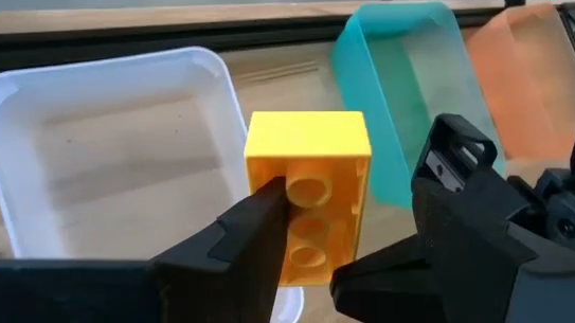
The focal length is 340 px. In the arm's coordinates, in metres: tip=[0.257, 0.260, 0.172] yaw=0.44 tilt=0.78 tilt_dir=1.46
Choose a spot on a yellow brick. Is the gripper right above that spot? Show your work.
Yellow brick: at (307, 171)
Spot straight below the gripper: (357, 195)
Gap right in the image ≈ -0.021 m
Gap up in the image ≈ 0.004 m
Image right, in the arm's axes = (cos(yaw), sin(yaw)) = (cos(0.44), sin(0.44)) = (0.905, 0.426)
Image up, in the arm's axes = (-sin(yaw), cos(yaw)) = (-0.426, 0.905)
Move = gap right × image right + gap up × image up = -0.021 × (0.905, 0.426) + 0.004 × (-0.426, 0.905) = (-0.021, -0.005) m
Goal = tip + move = (0.257, 0.260) + (-0.021, -0.005) = (0.236, 0.255) m
Length of the move = √((-0.021)² + (-0.005)²) = 0.022 m
Lined up (within 0.02 m)? 0.022 ≥ 0.02, so no
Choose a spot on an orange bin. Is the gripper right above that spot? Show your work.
Orange bin: at (515, 68)
Spot straight below the gripper: (357, 195)
Gap right in the image ≈ 0.304 m
Gap up in the image ≈ 0.178 m
Image right, in the arm's axes = (cos(yaw), sin(yaw)) = (cos(0.44), sin(0.44)) = (0.905, 0.426)
Image up, in the arm's axes = (-sin(yaw), cos(yaw)) = (-0.426, 0.905)
Move = gap right × image right + gap up × image up = 0.304 × (0.905, 0.426) + 0.178 × (-0.426, 0.905) = (0.199, 0.291) m
Goal = tip + move = (0.257, 0.260) + (0.199, 0.291) = (0.456, 0.551) m
Length of the move = √(0.199² + 0.291²) = 0.353 m
Lined up (within 0.02 m)? 0.353 ≥ 0.02, so no
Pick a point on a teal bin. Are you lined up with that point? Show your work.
Teal bin: at (410, 68)
Spot straight below the gripper: (357, 195)
Gap right in the image ≈ 0.190 m
Gap up in the image ≈ 0.175 m
Image right, in the arm's axes = (cos(yaw), sin(yaw)) = (cos(0.44), sin(0.44)) = (0.905, 0.426)
Image up, in the arm's axes = (-sin(yaw), cos(yaw)) = (-0.426, 0.905)
Move = gap right × image right + gap up × image up = 0.190 × (0.905, 0.426) + 0.175 × (-0.426, 0.905) = (0.097, 0.239) m
Goal = tip + move = (0.257, 0.260) + (0.097, 0.239) = (0.354, 0.499) m
Length of the move = √(0.097² + 0.239²) = 0.258 m
Lined up (within 0.02 m)? 0.258 ≥ 0.02, so no
